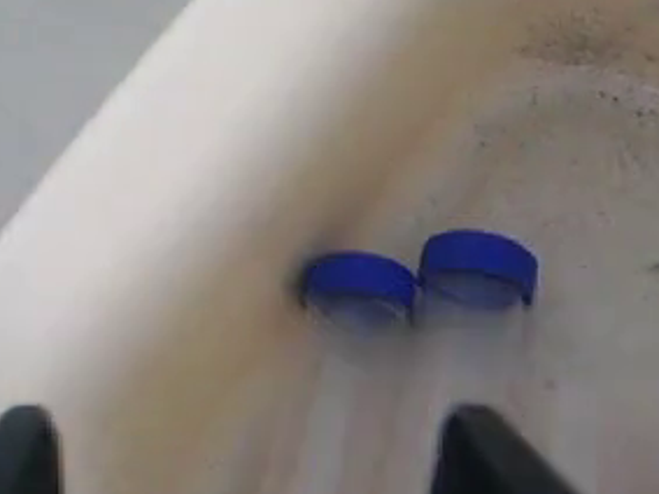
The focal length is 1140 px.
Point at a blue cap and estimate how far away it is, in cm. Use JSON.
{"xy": [471, 266], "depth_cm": 34.8}
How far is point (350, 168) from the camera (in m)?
0.354
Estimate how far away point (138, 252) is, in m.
0.271
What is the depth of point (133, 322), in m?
0.283
